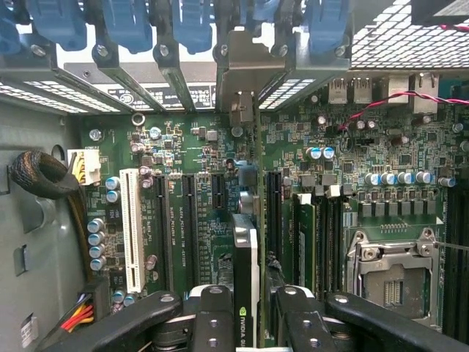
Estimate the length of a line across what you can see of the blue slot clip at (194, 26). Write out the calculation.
Real size ≈ 1.1 cm
Edges: (174, 28), (210, 25)
Size in the image = √((210 − 174)² + (28 − 25)²) = 36 px
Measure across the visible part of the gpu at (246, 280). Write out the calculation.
Real size ≈ 1.2 cm
Edges: (234, 280), (259, 280)
Size in the image = 259 − 234 = 25 px
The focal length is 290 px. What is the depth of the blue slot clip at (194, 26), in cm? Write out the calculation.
Distance = focal length × real size / size in the image = 290 × 1.1 / 36 = 8.9 cm
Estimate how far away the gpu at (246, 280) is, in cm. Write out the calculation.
Distance = focal length × real size / size in the image = 290 × 1.2 / 25 = 13.9 cm
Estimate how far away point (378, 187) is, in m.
0.22
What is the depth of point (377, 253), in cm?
22.1
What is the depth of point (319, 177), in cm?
21.5
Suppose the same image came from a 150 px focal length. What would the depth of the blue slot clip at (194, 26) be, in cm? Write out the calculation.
Distance = focal length × real size / size in the image = 150 × 1.1 / 36 = 4.6 cm
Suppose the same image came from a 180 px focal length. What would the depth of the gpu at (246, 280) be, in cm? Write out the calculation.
Distance = focal length × real size / size in the image = 180 × 1.2 / 25 = 8.6 cm
